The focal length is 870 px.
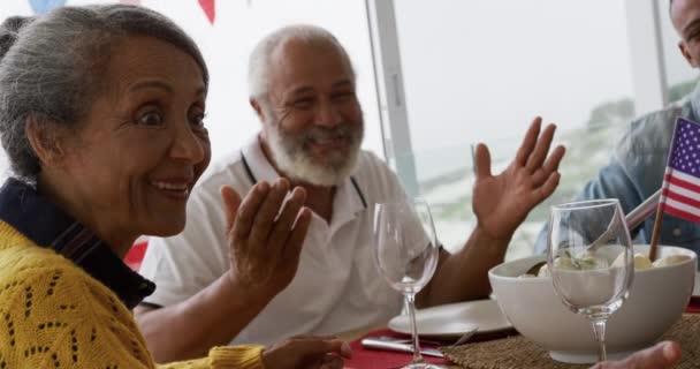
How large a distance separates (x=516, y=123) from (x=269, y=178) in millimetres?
1929

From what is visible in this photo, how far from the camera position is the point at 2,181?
116 cm

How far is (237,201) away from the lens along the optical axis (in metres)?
1.51

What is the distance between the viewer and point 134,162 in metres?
1.12

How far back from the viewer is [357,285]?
2023 mm

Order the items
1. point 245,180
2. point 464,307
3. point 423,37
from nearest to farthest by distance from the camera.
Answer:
point 464,307 → point 245,180 → point 423,37

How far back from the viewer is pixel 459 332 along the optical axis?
4.41 feet

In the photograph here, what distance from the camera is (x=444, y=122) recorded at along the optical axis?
12.3 feet

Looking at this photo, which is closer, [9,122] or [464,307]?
[9,122]

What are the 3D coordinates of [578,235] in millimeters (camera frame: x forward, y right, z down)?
(937, 247, 55)

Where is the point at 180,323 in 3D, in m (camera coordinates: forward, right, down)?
(1.64, -0.32, 0.26)

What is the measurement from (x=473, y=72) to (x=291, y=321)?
6.69ft

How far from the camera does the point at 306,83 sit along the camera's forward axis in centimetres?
212

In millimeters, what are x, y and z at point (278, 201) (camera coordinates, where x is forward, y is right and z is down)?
(1424, -118, 27)

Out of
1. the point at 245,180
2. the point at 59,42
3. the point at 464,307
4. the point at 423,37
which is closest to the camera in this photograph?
the point at 59,42

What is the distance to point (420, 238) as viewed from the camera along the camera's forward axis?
124 cm

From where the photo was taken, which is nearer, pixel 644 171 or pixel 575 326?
pixel 575 326

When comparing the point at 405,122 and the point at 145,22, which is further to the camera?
the point at 405,122

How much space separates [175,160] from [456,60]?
2.65 meters

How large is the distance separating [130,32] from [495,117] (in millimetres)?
2799

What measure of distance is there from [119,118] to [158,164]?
3.5 inches

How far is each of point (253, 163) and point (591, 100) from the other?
214 cm

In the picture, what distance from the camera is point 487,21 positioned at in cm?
367
